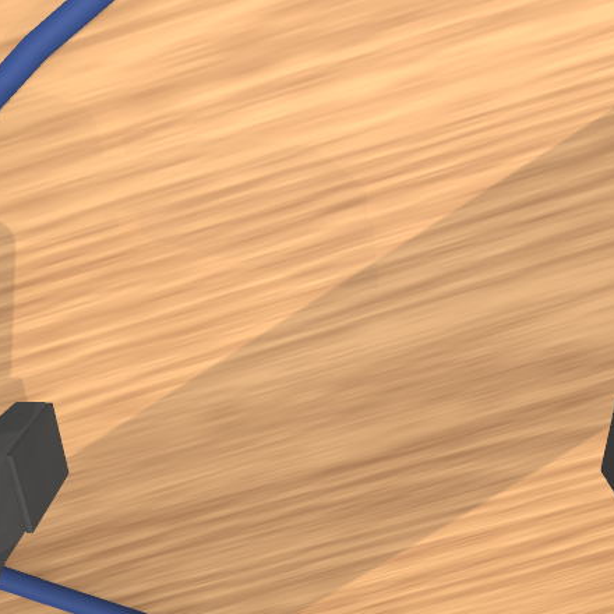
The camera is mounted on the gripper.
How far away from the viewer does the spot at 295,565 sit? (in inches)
7.3 in
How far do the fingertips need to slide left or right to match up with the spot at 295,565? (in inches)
0.5 in to the left
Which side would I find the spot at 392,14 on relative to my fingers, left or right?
right
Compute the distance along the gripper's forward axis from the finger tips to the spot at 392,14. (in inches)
2.3 in
